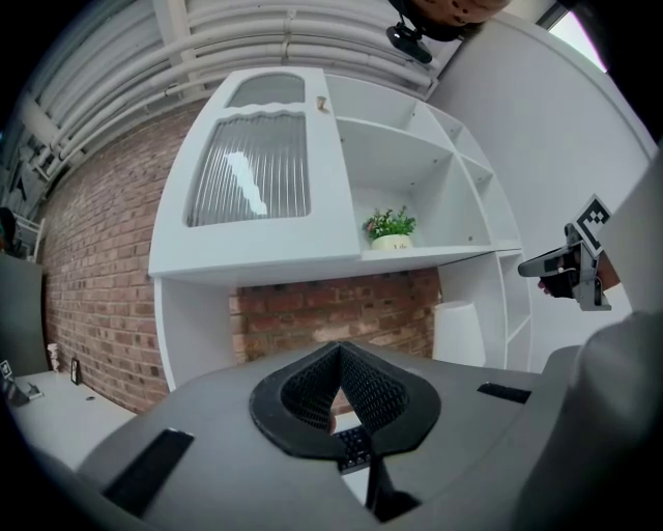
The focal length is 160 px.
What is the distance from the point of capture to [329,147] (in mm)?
224

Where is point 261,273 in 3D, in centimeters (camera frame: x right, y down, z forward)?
(-10.9, 1.4, 21.9)

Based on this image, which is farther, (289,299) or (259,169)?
(289,299)

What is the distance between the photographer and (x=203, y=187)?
18.0 centimetres

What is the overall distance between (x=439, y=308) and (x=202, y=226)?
1.751 feet

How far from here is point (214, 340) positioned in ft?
0.88

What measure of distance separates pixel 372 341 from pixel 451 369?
499 mm

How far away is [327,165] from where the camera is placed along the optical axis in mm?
215

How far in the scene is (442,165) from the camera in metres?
0.41

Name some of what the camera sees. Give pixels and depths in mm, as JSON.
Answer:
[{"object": "brick wall", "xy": [342, 312], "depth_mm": 497}]

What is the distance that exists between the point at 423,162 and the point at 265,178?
47.9 centimetres

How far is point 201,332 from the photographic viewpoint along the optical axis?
0.744 ft

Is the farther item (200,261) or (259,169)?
(259,169)

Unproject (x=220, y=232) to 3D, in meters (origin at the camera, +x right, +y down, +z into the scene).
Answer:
(-0.142, -0.038, 0.167)

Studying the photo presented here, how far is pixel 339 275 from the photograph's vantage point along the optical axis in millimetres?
383

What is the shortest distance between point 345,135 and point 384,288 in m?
0.48

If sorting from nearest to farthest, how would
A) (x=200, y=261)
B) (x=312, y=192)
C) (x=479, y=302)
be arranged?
(x=200, y=261) → (x=312, y=192) → (x=479, y=302)

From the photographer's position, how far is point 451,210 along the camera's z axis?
0.42 metres
